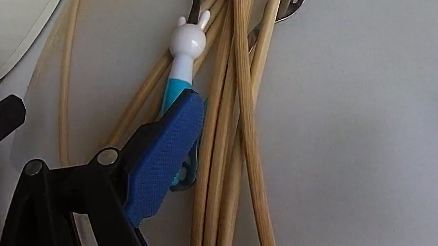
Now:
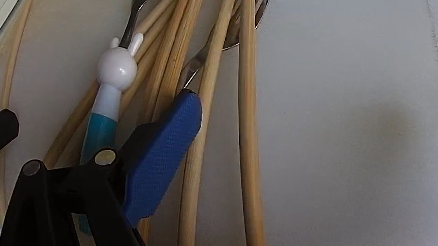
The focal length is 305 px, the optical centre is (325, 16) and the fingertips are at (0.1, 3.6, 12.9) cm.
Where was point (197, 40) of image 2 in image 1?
[254, 15]
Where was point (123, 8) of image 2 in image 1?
out of view
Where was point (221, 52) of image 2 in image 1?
[273, 26]
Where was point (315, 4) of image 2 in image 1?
out of view
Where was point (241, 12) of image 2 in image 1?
out of view
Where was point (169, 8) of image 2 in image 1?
out of view
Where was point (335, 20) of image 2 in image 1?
out of view
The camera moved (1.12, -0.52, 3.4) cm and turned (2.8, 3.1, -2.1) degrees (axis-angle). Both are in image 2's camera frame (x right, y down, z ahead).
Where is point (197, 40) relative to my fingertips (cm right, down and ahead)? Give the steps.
Match in image 1: (254, 15)
Lens distortion: too large to triangulate
Depth ~ 14.6 cm
Right of the camera ~ -6.5 cm
Down from the camera ~ 1.2 cm
From the fingertips = (right, down, depth) - fingertips = (-6.5, 1.2, 14.6) - (0.1, 3.6, 12.9) = (-6.6, -2.4, 1.7) cm
Would the fingertips close on that exact spot? no
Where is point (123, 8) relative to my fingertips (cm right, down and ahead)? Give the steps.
Match in image 1: out of view, so can't triangulate
Depth ~ 16.3 cm
Right of the camera ~ -12.8 cm
Down from the camera ~ -0.5 cm
From the fingertips = (right, down, depth) - fingertips = (-12.8, -0.5, 16.3) - (0.1, 3.6, 12.9) = (-12.9, -4.1, 3.4) cm
Would the fingertips close on that exact spot? no
